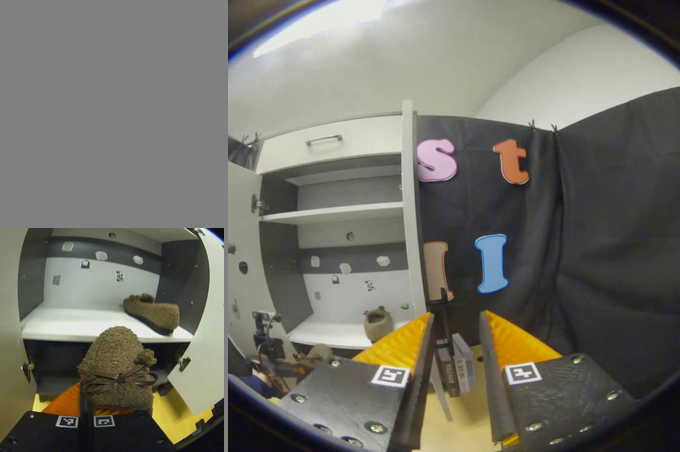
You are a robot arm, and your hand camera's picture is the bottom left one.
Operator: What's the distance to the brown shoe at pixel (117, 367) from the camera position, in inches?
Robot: Maybe 5.1 in.
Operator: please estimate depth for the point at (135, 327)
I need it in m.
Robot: Maybe 0.308 m.
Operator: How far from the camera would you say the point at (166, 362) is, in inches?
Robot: I'd estimate 17.2 in.
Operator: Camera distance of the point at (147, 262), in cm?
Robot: Approximately 40.5 cm.
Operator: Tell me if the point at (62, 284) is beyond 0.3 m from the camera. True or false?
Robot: True
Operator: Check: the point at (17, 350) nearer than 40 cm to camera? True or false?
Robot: True
